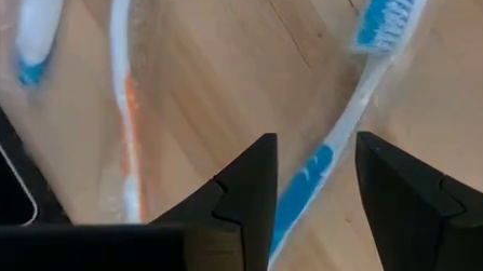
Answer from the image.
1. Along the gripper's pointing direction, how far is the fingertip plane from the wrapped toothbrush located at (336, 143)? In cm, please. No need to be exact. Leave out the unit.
1
